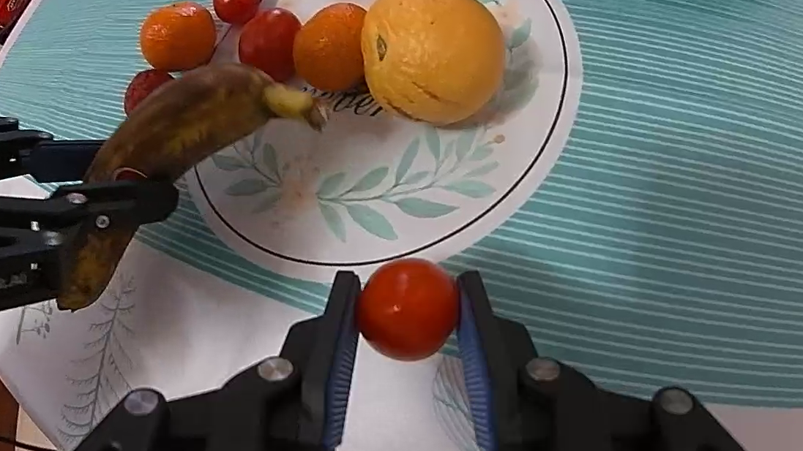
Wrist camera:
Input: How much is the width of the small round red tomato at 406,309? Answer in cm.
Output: 2.4
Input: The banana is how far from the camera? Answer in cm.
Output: 15.1
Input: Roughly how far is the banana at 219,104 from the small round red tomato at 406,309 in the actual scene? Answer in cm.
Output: 10.0
